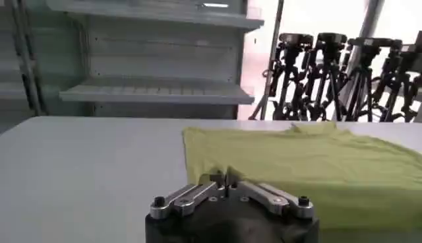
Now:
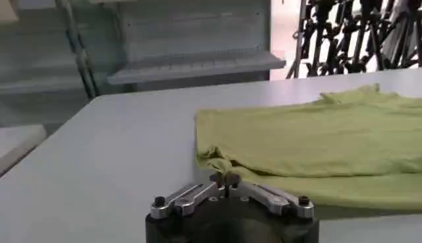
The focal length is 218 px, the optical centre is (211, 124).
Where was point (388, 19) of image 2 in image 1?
[345, 71]
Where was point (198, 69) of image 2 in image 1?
[165, 95]
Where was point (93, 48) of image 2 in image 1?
[46, 58]
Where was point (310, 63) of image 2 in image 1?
[277, 101]
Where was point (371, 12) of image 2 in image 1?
[331, 63]
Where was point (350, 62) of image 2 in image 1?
[312, 105]
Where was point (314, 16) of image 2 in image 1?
[283, 59]
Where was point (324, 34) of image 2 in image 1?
[291, 76]
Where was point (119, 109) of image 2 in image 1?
[54, 136]
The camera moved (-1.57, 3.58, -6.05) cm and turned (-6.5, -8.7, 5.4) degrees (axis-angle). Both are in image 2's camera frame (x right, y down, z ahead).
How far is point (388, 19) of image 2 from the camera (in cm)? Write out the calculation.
In image 1: (345, 71)
Lens distortion: small
With the camera's turn undone = (345, 71) rotated by (6.5, 8.7, -5.4) degrees = (395, 20)
Shift in x = 395 - 388 = 7 px, too small to triangulate
Depth by eye ≈ 135.2 cm
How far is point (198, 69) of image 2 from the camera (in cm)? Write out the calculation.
In image 1: (165, 95)
Lens distortion: small
With the camera's turn undone = (165, 95) rotated by (6.5, 8.7, -5.4) degrees = (194, 73)
Shift in x = 194 - 198 = -4 px, too small to triangulate
Depth by eye ≈ 109.7 cm
